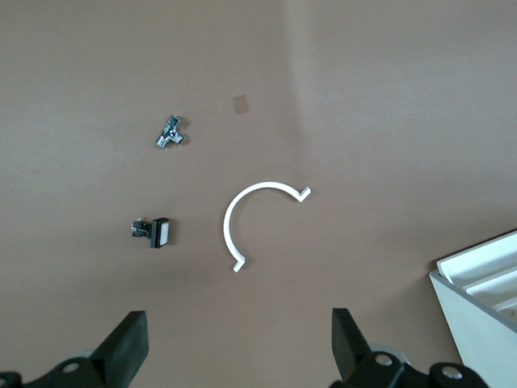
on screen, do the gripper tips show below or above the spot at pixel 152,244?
below

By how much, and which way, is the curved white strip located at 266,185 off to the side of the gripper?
right: 20 mm

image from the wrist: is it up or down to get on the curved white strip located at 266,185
up

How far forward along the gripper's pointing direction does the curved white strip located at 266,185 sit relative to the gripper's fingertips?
400 mm

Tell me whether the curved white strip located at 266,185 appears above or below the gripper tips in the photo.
above

